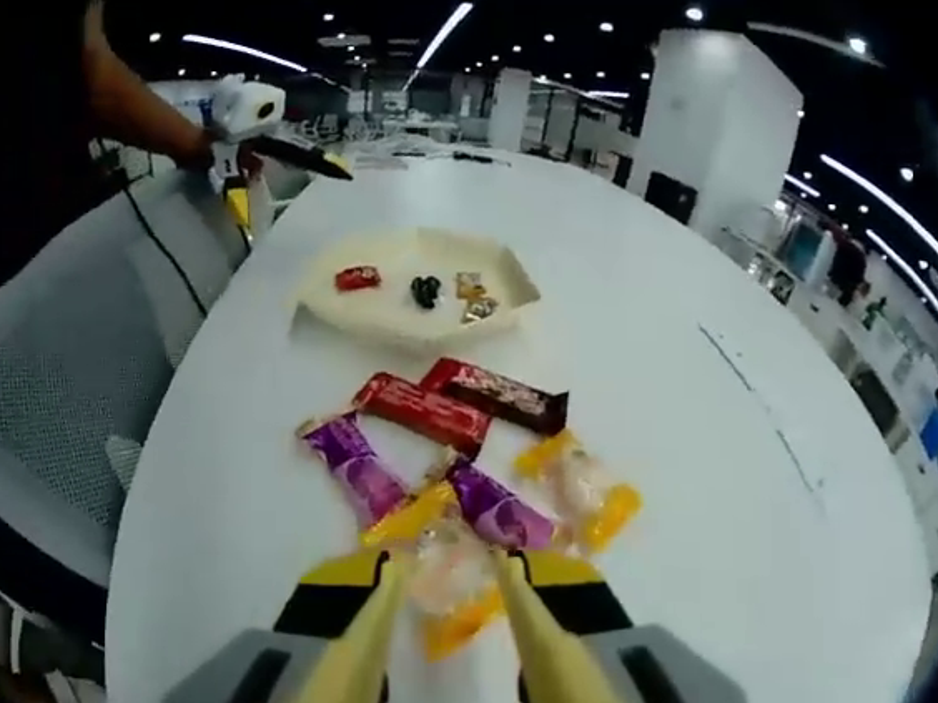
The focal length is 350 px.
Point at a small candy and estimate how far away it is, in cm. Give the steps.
Location: (496, 394)
Edges: (426, 375), (566, 417)
Size in the image = √((566 − 426)² + (417 − 375)²) = 146 px
Real size ≈ 9.7 cm
Depth = focal length × real size / size in the image = 350 × 9.7 / 146 = 23.3 cm
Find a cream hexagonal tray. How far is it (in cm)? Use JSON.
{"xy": [424, 248], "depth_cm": 37.5}
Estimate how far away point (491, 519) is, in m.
0.157
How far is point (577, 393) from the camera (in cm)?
25.3
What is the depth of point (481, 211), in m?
0.548
